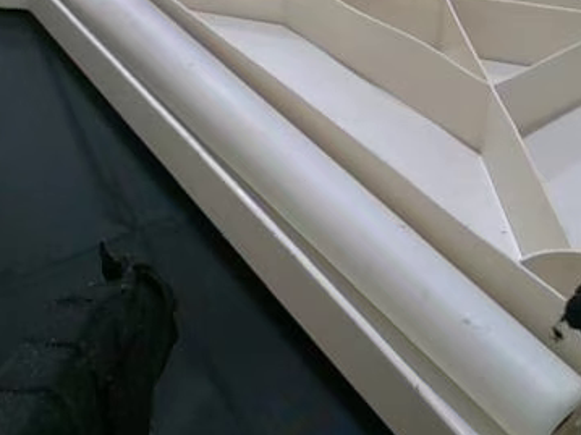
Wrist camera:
How far does pixel [382, 345] lie from the point of view of this shot?
(1) 8 cm
(2) 17 cm
(2)
Quick one: pixel [541, 282] nearer the lens than pixel [86, 235]?
(1) No
(2) Yes
(2)
camera to pixel [329, 311] distance pls
(1) 19 cm
(2) 39 cm
(3) 10 cm
(1)
Distance from pixel [319, 157] to pixel [382, 345]?
(1) 17 cm
(2) 32 cm
(3) 9 cm
(4) 62 cm
(3)
Which one is closer up, pixel [580, 73] or pixel [83, 18]?
(1) pixel [580, 73]
(2) pixel [83, 18]
(1)
From pixel [541, 282], how far is pixel [83, 18]?
(1) 28 cm
(2) 19 cm
(1)
